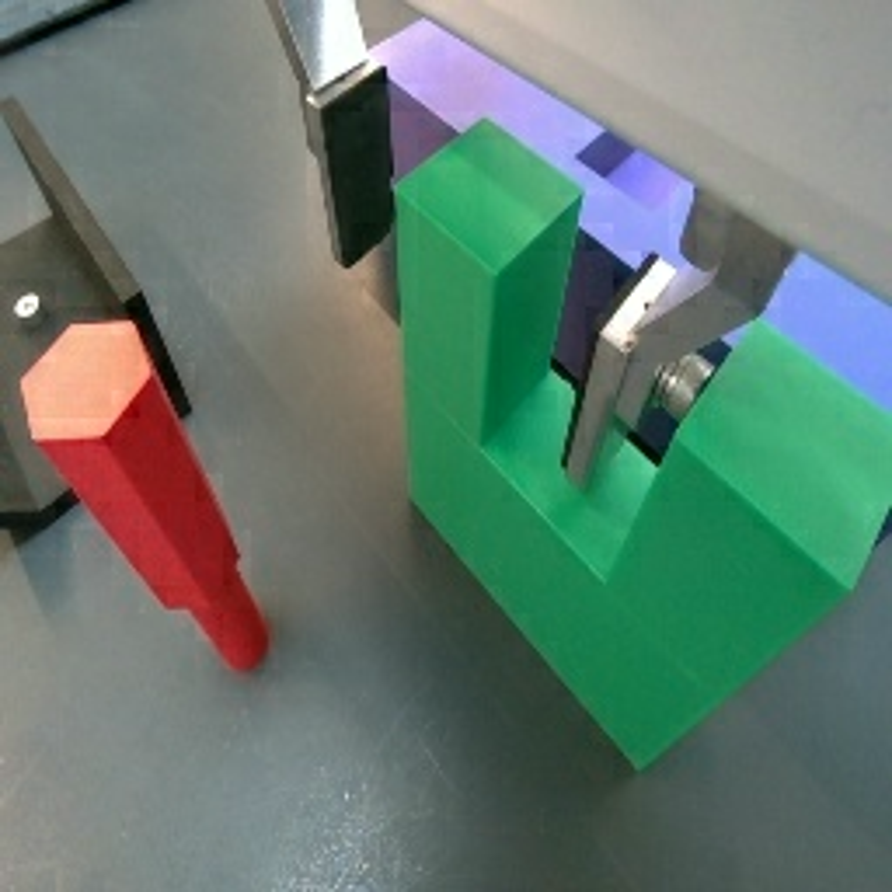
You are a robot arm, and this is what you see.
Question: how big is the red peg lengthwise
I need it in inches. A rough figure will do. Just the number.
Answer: 3

